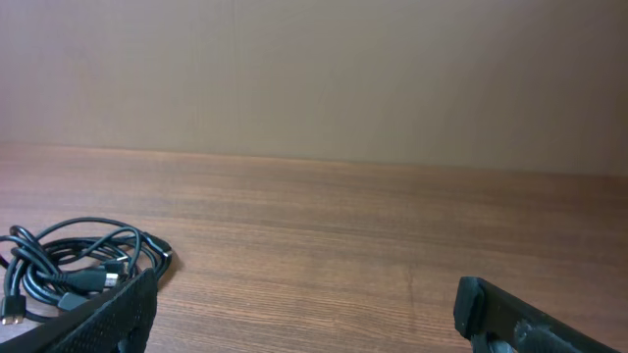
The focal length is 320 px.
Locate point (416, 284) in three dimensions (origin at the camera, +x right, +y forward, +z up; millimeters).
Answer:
(113, 339, -117)

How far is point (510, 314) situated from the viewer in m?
0.07

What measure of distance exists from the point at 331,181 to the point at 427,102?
221 millimetres

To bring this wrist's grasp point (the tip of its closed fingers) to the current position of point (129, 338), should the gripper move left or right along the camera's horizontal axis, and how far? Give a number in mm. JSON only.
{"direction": "left", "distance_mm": 47}

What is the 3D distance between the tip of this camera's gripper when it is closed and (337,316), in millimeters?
233

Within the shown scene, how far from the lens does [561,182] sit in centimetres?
54.8

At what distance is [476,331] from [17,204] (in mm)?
628

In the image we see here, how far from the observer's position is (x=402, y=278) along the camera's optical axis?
0.35 m

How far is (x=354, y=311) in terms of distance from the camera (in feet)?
1.01

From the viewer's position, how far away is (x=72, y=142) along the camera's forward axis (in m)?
0.69

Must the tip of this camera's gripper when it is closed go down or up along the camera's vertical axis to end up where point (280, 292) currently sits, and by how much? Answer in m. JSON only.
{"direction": "down", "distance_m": 0.087}

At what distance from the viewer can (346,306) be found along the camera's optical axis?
31.3 centimetres

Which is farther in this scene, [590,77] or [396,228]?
[590,77]

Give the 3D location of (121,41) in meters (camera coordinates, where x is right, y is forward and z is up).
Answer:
(-0.350, 0.582, 0.248)

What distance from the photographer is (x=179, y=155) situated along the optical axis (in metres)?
0.65

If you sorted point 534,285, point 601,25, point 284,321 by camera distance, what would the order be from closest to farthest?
point 284,321 < point 534,285 < point 601,25

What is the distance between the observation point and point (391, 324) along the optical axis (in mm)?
295

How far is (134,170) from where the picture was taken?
0.58 metres

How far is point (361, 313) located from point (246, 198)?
260 millimetres

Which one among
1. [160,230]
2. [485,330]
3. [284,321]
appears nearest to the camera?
[485,330]

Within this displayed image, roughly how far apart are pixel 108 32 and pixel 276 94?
328 millimetres

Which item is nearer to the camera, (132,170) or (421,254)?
(421,254)

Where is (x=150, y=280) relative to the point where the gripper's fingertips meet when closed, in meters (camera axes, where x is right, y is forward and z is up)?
(-0.046, -0.003, 0.004)

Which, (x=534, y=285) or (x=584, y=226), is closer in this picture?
(x=534, y=285)

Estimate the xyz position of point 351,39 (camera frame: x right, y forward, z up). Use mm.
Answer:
(69, 531, 228)

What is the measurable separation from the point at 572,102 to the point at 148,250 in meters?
0.68

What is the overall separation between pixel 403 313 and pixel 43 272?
1.102 feet
